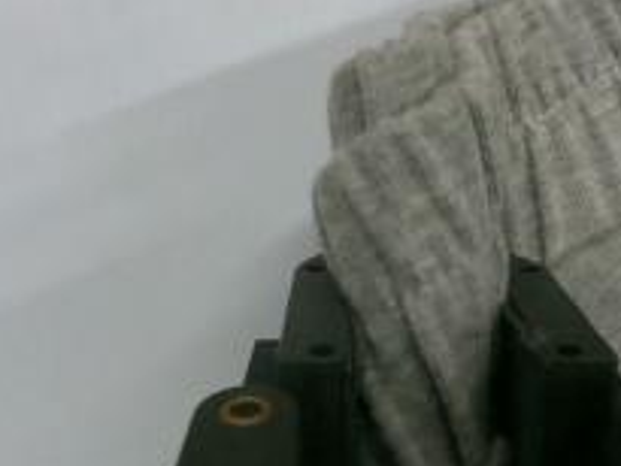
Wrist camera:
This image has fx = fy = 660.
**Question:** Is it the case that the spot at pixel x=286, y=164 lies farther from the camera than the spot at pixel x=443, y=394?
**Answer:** Yes

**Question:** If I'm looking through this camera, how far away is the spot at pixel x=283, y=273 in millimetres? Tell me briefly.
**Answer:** Approximately 138 mm.

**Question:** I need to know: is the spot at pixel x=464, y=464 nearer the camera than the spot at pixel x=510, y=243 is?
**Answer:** Yes

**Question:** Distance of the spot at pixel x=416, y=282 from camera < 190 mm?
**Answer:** Yes

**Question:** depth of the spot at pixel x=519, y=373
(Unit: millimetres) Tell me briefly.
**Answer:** I'd say 79 mm.

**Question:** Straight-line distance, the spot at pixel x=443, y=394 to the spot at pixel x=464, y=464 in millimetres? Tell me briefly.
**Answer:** About 10 mm.

